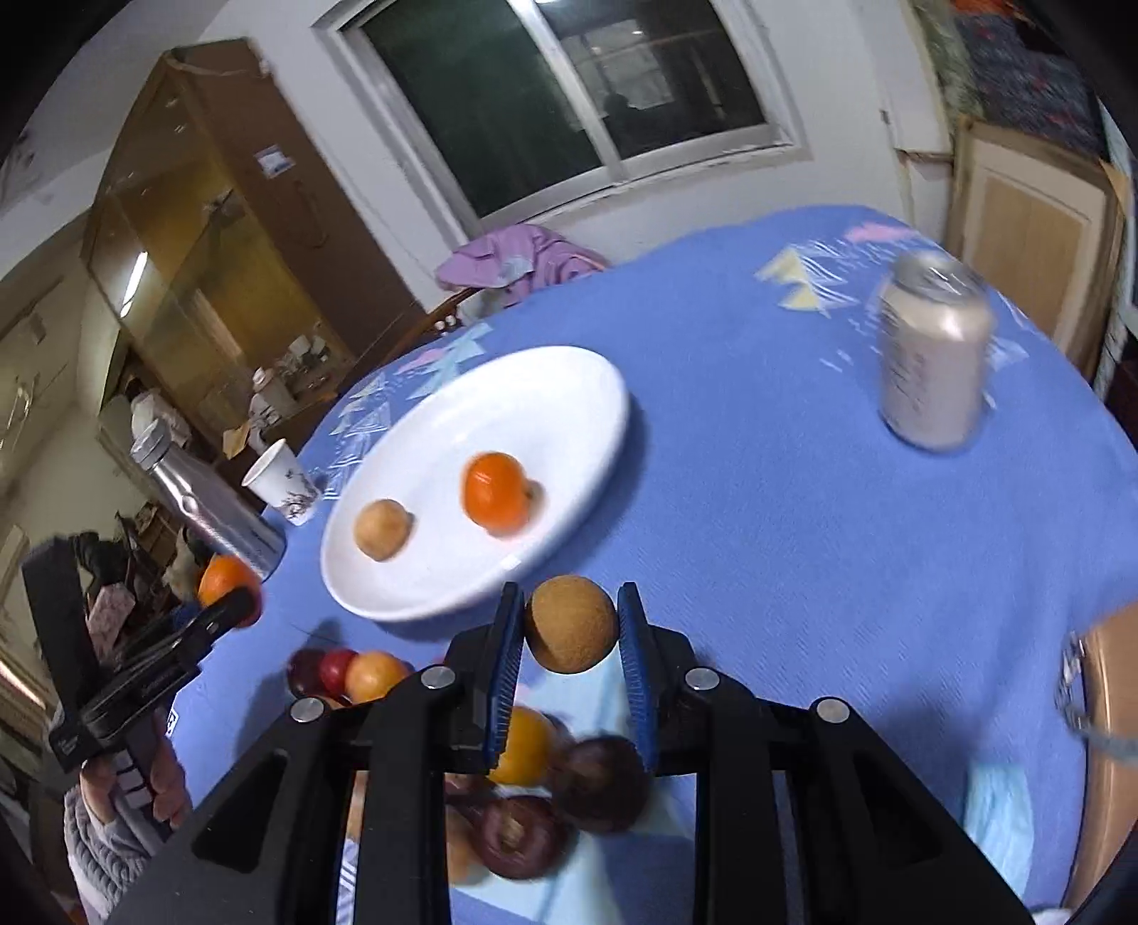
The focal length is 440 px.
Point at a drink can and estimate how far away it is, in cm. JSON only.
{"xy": [930, 364], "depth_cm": 14.5}
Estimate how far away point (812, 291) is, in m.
0.306
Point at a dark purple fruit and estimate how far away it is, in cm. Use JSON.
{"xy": [598, 782], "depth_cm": 13.6}
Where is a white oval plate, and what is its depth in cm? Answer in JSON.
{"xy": [547, 406], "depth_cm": 34.4}
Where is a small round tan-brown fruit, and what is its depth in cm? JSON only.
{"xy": [570, 617], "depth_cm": 11.2}
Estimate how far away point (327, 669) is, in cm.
22.9
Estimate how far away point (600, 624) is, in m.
0.112
